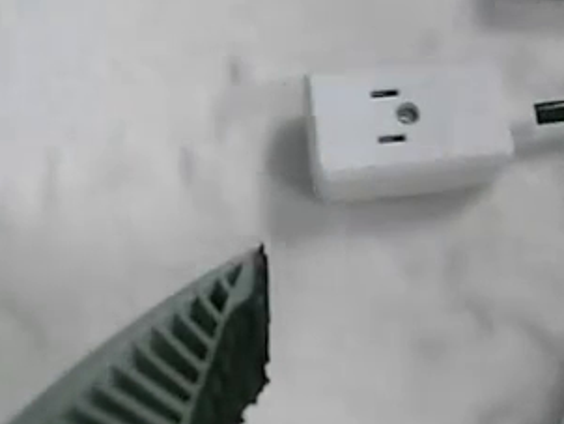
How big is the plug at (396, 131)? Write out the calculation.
True span ≈ 4.8 cm
Edges: (308, 140), (505, 121)
Span in pixels = √((505 − 308)² + (140 − 121)²) = 198 px
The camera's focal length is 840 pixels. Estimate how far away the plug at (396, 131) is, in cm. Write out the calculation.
Depth = focal length × true span / span in pixels = 840 × 4.8 / 198 = 20.4 cm
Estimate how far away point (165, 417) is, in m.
0.10
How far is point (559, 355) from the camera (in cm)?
20.2
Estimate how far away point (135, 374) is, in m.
0.10
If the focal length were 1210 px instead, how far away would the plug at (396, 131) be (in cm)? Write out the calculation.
Depth = focal length × true span / span in pixels = 1210 × 4.8 / 198 = 29.3 cm
